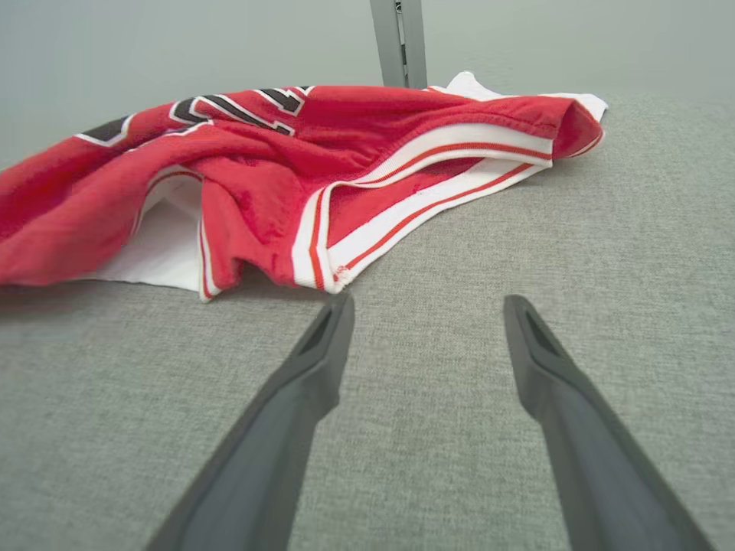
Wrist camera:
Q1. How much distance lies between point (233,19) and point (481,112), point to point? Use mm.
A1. 618 mm

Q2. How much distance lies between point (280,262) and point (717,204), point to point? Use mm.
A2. 226 mm

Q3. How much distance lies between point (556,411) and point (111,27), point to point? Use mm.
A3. 919 mm

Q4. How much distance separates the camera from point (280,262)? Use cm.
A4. 18.4 cm

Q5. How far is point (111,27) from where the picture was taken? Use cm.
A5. 69.5 cm

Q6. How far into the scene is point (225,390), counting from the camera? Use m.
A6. 0.160 m

